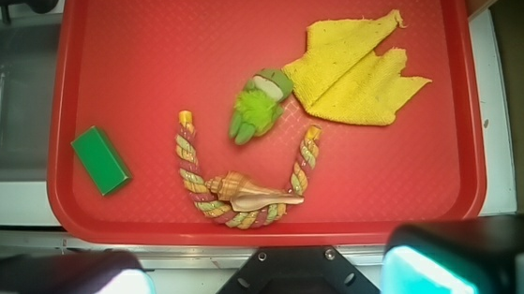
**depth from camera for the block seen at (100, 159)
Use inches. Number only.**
11.0

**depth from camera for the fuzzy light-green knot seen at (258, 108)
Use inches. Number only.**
10.3

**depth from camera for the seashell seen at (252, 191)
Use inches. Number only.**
10.4

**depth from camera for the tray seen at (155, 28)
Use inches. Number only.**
12.0

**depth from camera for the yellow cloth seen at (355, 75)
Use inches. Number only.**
11.5

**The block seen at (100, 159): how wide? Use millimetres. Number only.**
34

